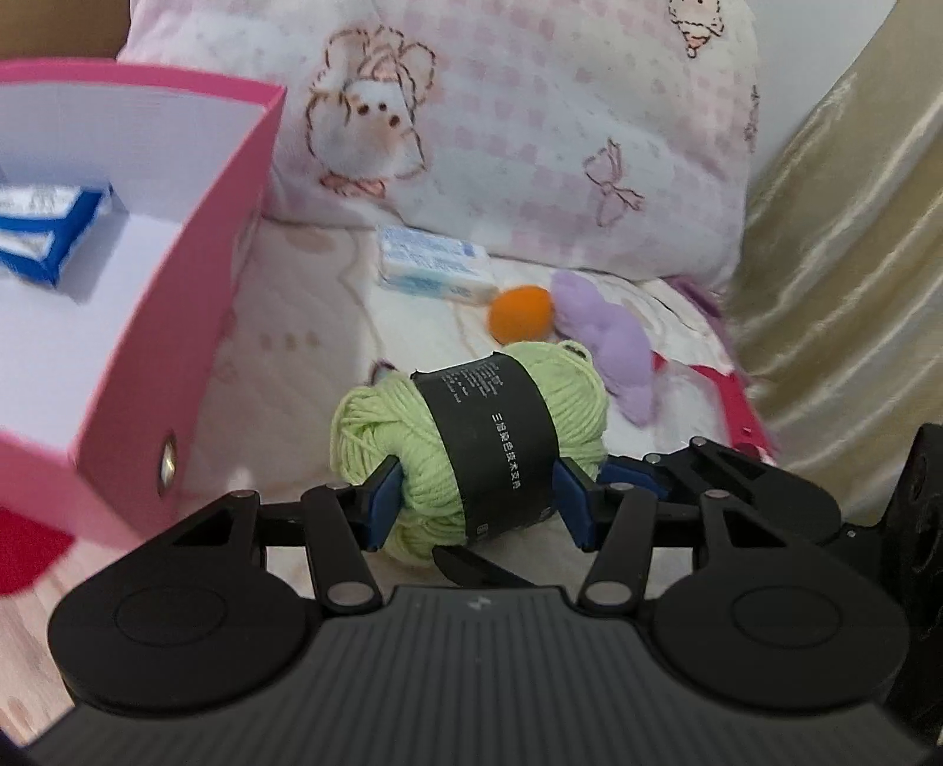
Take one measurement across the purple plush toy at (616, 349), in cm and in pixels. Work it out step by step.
Actual size: about 11.4 cm
Edges: (556, 272), (652, 395)
Size in the image = sqrt((652 - 556)^2 + (395 - 272)^2) = 156 px
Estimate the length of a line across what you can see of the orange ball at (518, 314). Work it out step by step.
Actual size: about 4.4 cm
Edges: (488, 319), (553, 310)
Size in the image = sqrt((553 - 488)^2 + (319 - 310)^2) = 66 px
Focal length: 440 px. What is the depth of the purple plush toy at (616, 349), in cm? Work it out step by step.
Distance from the camera = focal length * actual size / size in the image = 440 * 11.4 / 156 = 32.2 cm
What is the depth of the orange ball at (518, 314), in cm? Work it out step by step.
Distance from the camera = focal length * actual size / size in the image = 440 * 4.4 / 66 = 29.3 cm
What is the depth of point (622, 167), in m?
0.336
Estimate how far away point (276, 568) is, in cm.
15.3
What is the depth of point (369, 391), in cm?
15.3
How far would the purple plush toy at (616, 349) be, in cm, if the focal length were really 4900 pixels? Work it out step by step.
Distance from the camera = focal length * actual size / size in the image = 4900 * 11.4 / 156 = 358.1 cm
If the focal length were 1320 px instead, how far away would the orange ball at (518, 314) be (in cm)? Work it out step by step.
Distance from the camera = focal length * actual size / size in the image = 1320 * 4.4 / 66 = 88.0 cm
